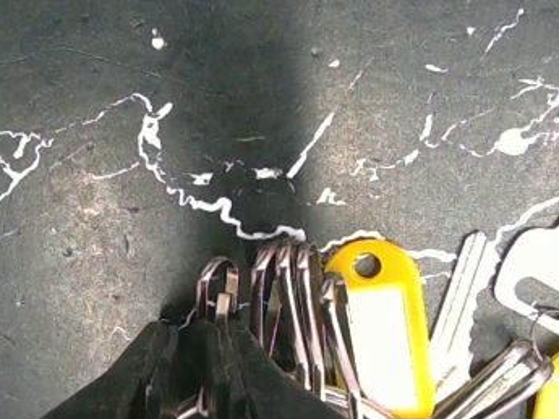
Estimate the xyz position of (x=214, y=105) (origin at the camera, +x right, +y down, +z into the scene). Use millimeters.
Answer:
(-15, -23, 145)

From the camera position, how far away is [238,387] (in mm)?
98

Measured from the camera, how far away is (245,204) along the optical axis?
14.8cm

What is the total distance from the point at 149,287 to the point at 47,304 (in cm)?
2.6

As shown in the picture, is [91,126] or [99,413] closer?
[99,413]

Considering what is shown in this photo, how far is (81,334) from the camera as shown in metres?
0.150

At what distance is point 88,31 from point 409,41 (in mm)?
71

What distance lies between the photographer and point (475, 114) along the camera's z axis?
14.7 centimetres

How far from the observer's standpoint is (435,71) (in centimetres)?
14.6

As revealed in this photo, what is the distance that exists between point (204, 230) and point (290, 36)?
47mm

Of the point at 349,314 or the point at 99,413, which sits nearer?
the point at 99,413

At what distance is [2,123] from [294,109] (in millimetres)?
67

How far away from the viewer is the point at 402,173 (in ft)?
0.486

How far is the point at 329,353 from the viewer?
147mm

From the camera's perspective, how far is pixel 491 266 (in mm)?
152

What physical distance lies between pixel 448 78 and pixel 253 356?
75 millimetres

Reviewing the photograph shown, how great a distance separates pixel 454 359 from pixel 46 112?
0.366 ft

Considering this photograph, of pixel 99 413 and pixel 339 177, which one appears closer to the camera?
pixel 99 413

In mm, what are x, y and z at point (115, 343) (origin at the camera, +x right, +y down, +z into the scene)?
(-40, 33, 151)

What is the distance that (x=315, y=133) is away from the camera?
146 mm

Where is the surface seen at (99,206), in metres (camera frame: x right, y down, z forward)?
(-0.042, -0.001, 0.146)
